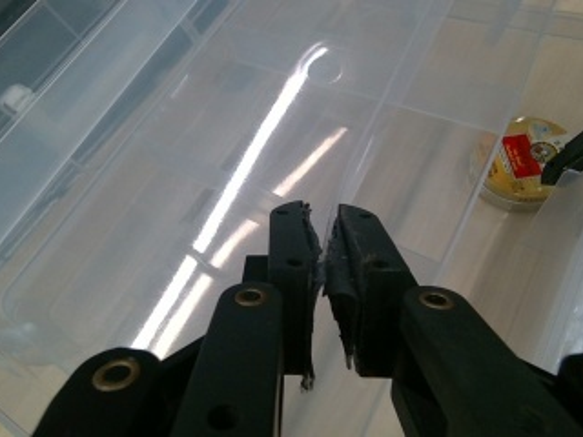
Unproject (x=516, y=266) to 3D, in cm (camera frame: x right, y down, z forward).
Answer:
(15.9, 3.4, 27.9)

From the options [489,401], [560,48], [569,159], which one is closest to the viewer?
[489,401]

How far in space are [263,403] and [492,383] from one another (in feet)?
0.101

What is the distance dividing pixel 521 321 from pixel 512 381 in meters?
0.248

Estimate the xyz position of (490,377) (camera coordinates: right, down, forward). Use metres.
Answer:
(0.027, 0.022, 0.054)

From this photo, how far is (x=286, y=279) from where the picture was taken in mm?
82

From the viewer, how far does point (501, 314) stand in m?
0.267

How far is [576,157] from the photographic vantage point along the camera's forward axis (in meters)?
0.204

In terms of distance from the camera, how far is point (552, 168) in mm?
215

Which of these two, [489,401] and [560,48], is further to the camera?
[560,48]

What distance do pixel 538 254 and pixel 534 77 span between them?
16.9 cm

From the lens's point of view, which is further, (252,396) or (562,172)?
(562,172)

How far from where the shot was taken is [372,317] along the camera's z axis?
80mm

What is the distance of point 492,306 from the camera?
0.271 metres

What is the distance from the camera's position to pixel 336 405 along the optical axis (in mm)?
258

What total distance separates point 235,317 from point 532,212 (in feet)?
0.964

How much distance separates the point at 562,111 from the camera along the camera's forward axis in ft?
1.072

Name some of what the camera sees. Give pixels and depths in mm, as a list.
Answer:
- round yellow tin (527, 162): 281 mm
